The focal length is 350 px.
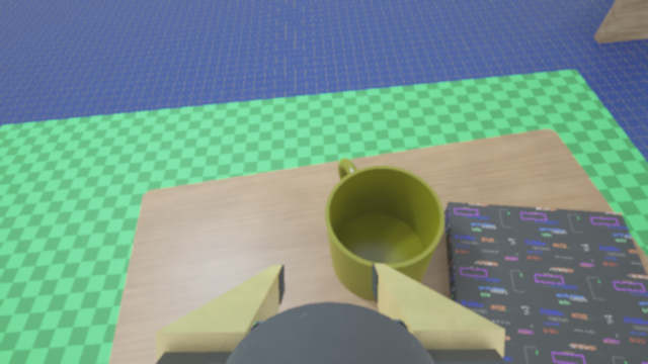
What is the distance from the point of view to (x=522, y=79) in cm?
45.6

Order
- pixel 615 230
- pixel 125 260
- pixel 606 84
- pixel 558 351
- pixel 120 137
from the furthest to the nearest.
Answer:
pixel 606 84
pixel 120 137
pixel 125 260
pixel 615 230
pixel 558 351

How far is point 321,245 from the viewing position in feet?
1.120

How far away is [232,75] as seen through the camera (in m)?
1.898

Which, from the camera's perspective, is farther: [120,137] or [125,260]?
[120,137]

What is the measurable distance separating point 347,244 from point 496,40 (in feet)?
6.570

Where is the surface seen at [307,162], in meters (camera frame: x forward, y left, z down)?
(0.404, 0.019, -0.023)

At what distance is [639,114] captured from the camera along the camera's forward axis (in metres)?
1.516

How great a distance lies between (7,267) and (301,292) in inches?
12.05

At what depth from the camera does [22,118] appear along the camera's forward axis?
5.974 ft

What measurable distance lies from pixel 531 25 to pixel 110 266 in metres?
2.338

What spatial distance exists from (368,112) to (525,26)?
202.2 cm

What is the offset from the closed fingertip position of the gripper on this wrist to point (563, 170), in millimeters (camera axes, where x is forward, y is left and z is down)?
(202, -254, -59)

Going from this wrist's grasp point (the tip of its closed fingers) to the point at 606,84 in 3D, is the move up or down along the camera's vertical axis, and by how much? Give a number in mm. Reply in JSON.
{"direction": "up", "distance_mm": 508}

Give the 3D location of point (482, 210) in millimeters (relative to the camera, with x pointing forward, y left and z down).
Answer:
(327, -150, 27)

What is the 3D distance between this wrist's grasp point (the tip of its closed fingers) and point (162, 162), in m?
0.329

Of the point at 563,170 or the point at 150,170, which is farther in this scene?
the point at 150,170

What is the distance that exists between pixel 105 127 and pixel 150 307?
0.272 metres

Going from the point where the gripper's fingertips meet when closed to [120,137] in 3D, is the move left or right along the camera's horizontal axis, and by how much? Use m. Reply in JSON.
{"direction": "left", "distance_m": 0.267}

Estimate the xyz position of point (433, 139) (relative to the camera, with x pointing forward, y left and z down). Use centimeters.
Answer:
(41.0, -13.0, -5.1)

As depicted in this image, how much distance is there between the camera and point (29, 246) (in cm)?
36.6

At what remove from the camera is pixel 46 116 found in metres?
1.821

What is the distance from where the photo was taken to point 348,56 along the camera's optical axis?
6.276ft

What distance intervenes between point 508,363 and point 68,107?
2.248 meters

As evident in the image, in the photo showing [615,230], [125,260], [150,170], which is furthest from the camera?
[150,170]

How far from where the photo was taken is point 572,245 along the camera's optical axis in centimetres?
30.1
